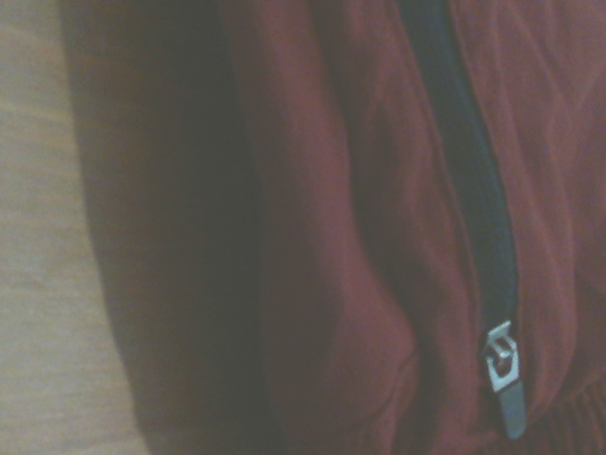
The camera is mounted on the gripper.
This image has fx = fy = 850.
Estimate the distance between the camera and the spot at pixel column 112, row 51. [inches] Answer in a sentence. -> The distance from the camera to the spot at pixel column 112, row 51 comes out to 4.7 in.
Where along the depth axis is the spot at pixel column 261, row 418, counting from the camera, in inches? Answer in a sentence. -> The spot at pixel column 261, row 418 appears at a camera distance of 5.7 in.
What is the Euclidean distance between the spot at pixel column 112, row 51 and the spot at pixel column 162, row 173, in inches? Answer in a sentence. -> Going straight from the spot at pixel column 112, row 51 to the spot at pixel column 162, row 173 covers 0.7 in.
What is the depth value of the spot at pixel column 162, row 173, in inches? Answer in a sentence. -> The depth of the spot at pixel column 162, row 173 is 5.0 in.
